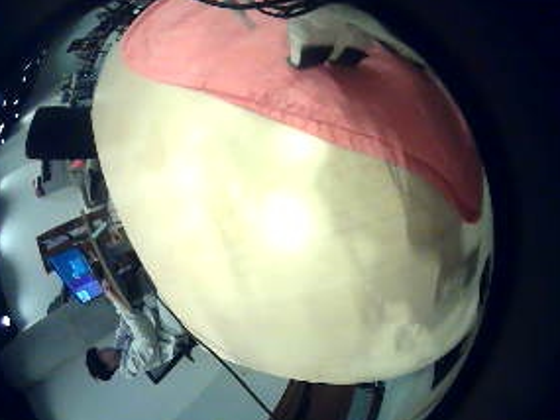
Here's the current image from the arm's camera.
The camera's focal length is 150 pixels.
The range from the camera to point <226, 154> is 9.0 cm.
Comparing point <336, 305> with point <152, 199>, the nearer to the camera is point <336, 305>.
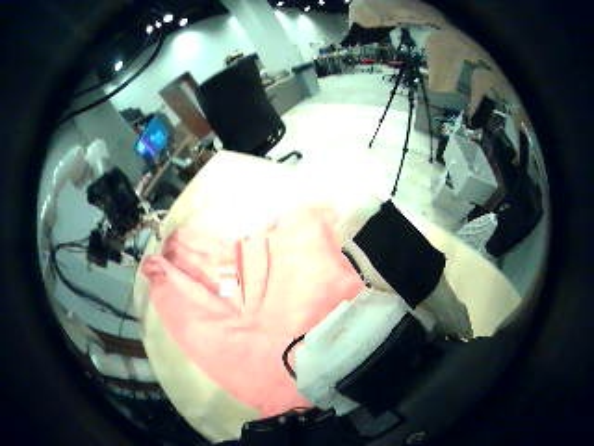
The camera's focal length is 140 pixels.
The range from the camera to the office chair near <242, 103> is 67.4 cm.
Comparing the clothing near <242, 288> with point <396, 158>, the nearer to the camera is the clothing near <242, 288>.
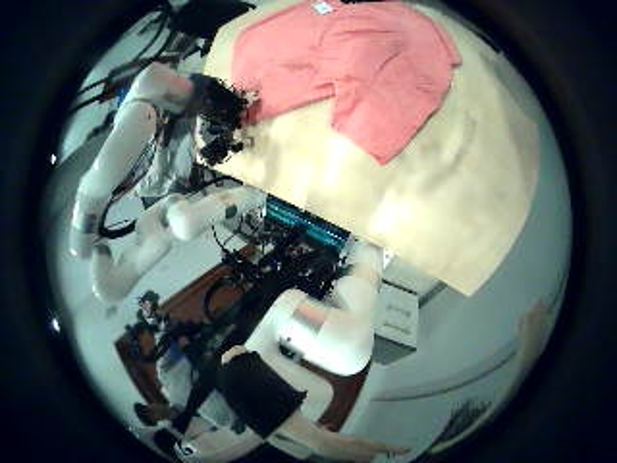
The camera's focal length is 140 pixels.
The range from the camera to point <220, 218> is 41.1 cm.
Comparing point <299, 168> with point <419, 137>, the nearer to the camera is point <419, 137>.
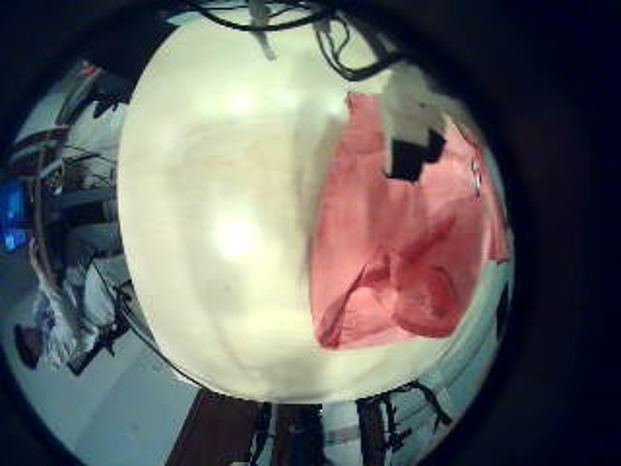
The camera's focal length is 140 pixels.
The range from the camera to the table near <214, 214> is 10.7 cm.
Comparing point <264, 371> with point <264, 235>, the nearer to the camera is point <264, 235>.
